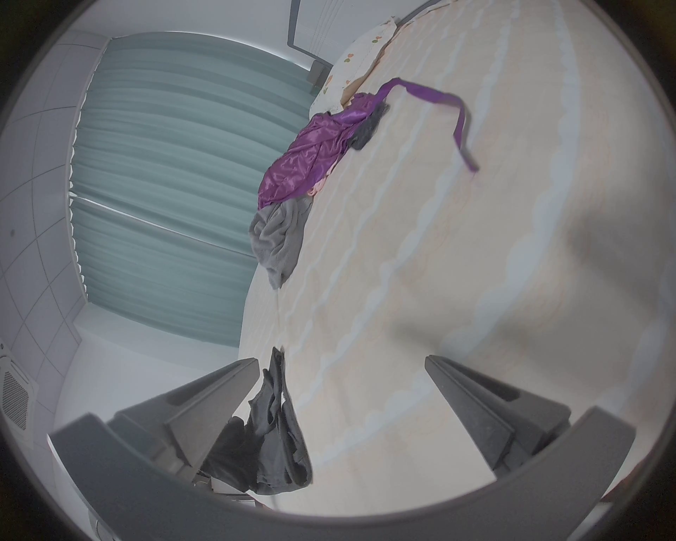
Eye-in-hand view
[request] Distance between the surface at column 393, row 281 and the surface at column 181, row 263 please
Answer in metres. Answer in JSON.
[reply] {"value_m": 2.168}
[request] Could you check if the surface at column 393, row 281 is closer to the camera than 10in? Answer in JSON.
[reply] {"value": true}
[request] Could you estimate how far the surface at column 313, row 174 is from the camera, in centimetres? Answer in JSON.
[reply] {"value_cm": 39.8}
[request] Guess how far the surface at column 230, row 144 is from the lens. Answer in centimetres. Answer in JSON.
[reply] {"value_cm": 112.6}
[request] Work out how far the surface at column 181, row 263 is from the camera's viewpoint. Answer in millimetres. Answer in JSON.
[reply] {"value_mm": 1533}
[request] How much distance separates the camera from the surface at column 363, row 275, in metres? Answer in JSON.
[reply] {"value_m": 0.176}
